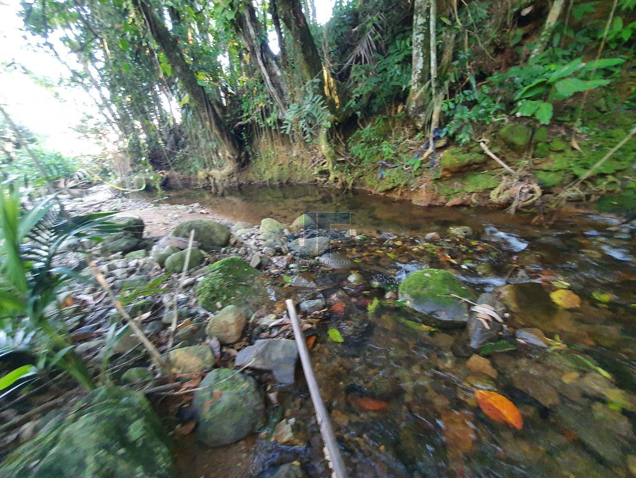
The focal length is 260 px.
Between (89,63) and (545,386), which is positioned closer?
(545,386)

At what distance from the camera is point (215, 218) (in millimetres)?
5901

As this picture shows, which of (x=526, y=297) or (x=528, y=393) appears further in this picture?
(x=526, y=297)

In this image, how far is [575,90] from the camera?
3478 millimetres

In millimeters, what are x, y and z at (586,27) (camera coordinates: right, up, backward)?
(4418, 3475, -4302)

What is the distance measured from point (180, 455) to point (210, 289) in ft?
4.54

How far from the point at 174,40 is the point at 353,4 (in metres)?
4.64

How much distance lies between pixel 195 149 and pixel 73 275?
8.88 meters

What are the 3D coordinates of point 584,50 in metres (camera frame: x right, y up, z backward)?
(4.45, 3.14, -4.35)

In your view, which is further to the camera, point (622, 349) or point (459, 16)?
point (459, 16)

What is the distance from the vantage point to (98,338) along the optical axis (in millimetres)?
1811

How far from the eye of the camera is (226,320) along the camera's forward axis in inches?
82.4

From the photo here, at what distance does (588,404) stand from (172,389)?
97.5 inches

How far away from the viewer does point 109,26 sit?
5.70m

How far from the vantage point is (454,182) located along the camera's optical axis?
4904 millimetres

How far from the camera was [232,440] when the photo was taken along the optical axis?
1.41m

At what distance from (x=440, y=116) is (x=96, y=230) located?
578cm

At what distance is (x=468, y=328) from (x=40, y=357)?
106 inches

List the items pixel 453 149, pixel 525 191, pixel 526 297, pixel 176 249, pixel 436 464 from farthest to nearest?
pixel 453 149
pixel 525 191
pixel 176 249
pixel 526 297
pixel 436 464

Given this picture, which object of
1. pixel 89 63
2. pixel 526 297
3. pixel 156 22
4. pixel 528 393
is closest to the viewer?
pixel 528 393

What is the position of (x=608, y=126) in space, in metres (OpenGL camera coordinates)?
(4.44, 1.72, -3.99)

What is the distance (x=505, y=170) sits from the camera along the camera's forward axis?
4438mm

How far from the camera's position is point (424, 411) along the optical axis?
5.20ft
